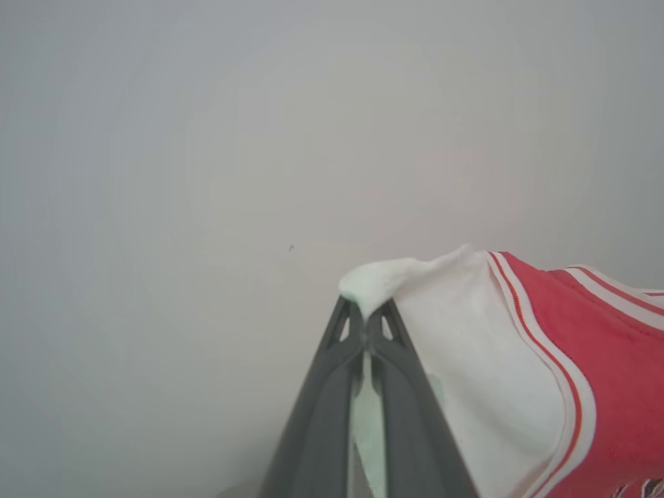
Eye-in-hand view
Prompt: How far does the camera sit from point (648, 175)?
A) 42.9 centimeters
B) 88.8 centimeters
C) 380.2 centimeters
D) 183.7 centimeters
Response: A

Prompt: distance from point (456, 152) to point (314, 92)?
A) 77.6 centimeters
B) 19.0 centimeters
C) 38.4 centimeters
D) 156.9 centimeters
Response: B

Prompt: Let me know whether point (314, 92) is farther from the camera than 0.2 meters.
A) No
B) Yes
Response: B

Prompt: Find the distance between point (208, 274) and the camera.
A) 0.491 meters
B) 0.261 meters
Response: A

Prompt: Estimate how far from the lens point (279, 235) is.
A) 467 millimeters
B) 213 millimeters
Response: A

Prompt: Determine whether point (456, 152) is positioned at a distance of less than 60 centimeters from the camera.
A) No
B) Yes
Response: B

